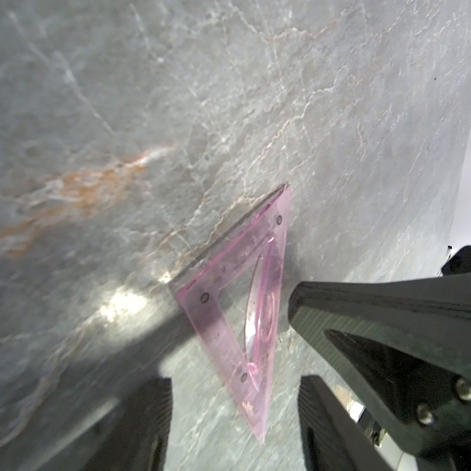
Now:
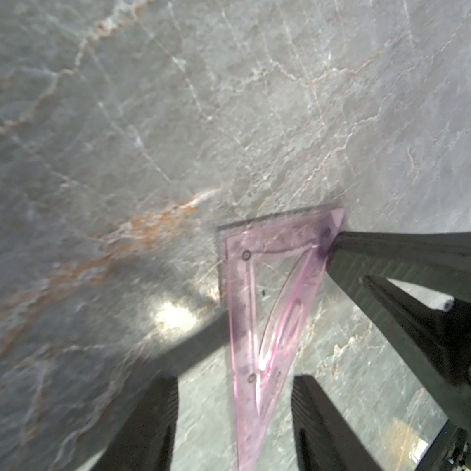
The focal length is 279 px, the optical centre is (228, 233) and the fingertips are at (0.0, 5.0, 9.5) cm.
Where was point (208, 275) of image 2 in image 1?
[160, 248]
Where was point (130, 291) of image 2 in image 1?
[63, 267]
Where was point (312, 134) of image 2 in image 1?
[272, 98]
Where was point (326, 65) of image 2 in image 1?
[287, 23]
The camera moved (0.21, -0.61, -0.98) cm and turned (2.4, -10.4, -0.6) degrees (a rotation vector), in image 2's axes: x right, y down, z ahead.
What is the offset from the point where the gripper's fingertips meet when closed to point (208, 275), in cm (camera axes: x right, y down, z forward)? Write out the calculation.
Match in image 1: (160, 248)
Lens distortion: small
With the camera's turn undone = (160, 248) rotated by (-2.4, 10.4, 0.6) degrees = (212, 259)
Parallax in y = 259 - 275 = -16 px
Pixels from centre = 259 - 233 = 26 px
Depth = (focal length * move down - pixels from centre * move ahead) / parallax = (279 * (-0.61) - 26 * (-0.98)) / (-16) = (-170.19 - (-25.48)) / (-16) = -144.71 / (-16) = 9.0 cm
Right of the camera = (x - centre x) * depth / focal length = (208 - 228) * 9.0 / 279 = -0.6 cm
Down from the camera = (y - centre y) * depth / focal length = (275 - 233) * 9.0 / 279 = 1.4 cm
Offset = (right, down, depth) - fingertips = (-0.6, 1.4, 9.0) - (0.0, 5.0, 9.5) = (-0.6, -3.6, -0.5) cm
Is that point where the fingertips would close? no
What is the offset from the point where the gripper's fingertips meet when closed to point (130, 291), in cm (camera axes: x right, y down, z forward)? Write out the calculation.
Match in image 1: (63, 267)
Lens distortion: small, but non-square pixels can throw off triangulation
Depth by eye ~ 8.3 cm
Right of the camera = (x - centre x) * depth / focal length = (130 - 228) * 8.3 / 279 = -2.9 cm
Down from the camera = (y - centre y) * depth / focal length = (291 - 233) * 8.3 / 279 = 1.7 cm
Offset = (right, down, depth) - fingertips = (-2.9, 1.7, 8.3) - (0.0, 5.0, 9.5) = (-2.9, -3.3, -1.2) cm
Is that point where the fingertips would close? no
